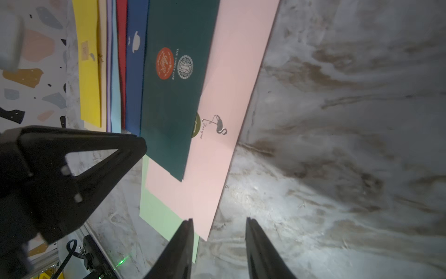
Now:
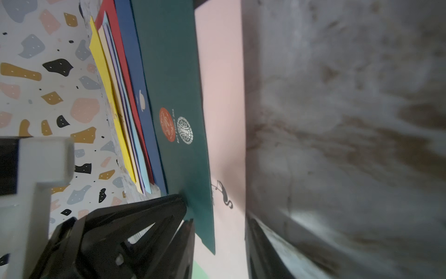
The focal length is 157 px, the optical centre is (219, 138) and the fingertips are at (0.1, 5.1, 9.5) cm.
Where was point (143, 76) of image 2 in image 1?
[146, 18]
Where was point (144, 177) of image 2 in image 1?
[114, 121]
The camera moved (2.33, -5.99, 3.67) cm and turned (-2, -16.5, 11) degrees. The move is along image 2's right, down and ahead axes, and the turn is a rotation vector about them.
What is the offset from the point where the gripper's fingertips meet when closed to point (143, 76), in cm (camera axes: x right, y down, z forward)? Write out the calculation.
Match in image 1: (146, 18)
Lens distortion: small, but non-square pixels can throw off triangulation
Depth ≈ 15.6 cm
Right of the camera ≈ -7.6 cm
Down from the camera ≈ -5.8 cm
Offset = (right, down, depth) − fingertips = (-7.6, -5.8, 15.6) − (0.1, 5.1, 9.5) = (-7.7, -10.9, 6.1) cm
If I closed now, would that point be between the fingertips? no
